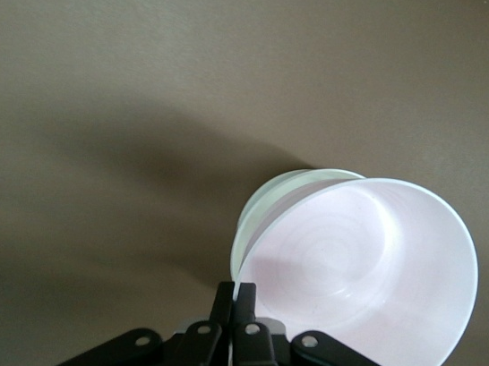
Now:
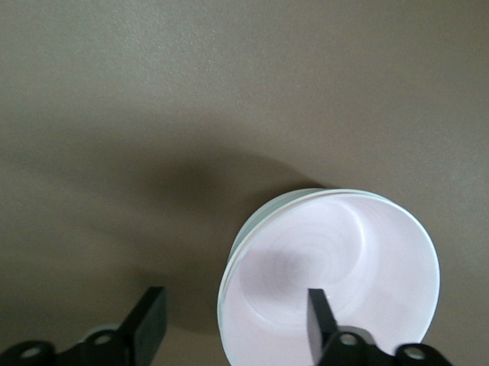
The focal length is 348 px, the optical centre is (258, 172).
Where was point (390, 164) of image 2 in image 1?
[372, 147]
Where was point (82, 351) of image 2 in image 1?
on the gripper
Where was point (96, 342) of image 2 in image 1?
on the gripper
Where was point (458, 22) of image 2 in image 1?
[429, 25]
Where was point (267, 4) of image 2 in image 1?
[266, 12]
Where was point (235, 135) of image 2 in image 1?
[240, 123]
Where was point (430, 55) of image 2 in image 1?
[405, 54]
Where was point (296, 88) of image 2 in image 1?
[291, 83]
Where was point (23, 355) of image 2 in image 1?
on the gripper
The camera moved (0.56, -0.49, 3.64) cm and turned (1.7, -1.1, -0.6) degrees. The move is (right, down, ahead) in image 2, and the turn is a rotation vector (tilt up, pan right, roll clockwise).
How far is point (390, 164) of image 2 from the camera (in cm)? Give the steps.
Same point in image 1: (372, 147)
Lens distortion: small
Without the rotation = (372, 147) rotated by (-1.7, 1.1, 0.6) degrees = (379, 158)
Disparity in x = 379 - 390 = -11 px
Pixels from centre = 379 - 258 = 121 px
Depth = (focal length × move right - pixels from centre × move ahead) / disparity = (348 × 0.56 - 121 × 3.64) / (-11) = (194.88 - 440.44) / (-11) = -245.56 / (-11) = 22.3 cm
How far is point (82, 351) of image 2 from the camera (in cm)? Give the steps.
Same point in image 1: it moves with the camera, so can't triangulate
Estimated depth ≈ 10.6 cm
